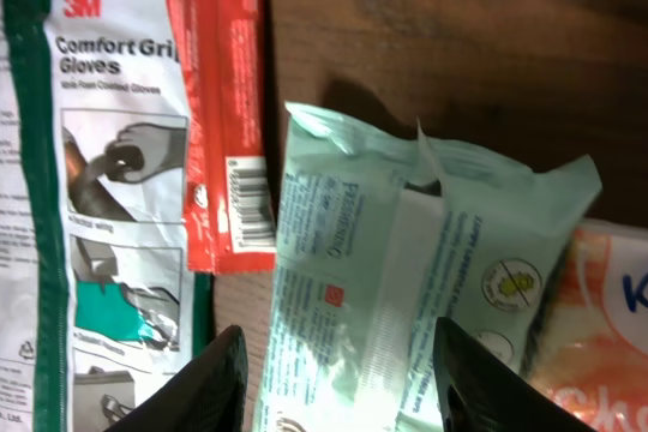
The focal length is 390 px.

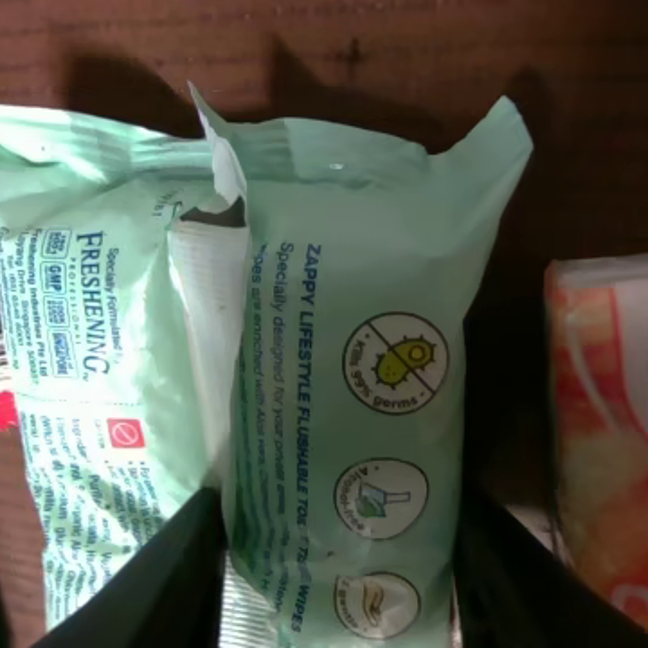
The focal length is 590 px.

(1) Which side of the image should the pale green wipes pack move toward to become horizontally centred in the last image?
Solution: Right.
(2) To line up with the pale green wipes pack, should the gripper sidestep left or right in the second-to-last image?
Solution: Right.
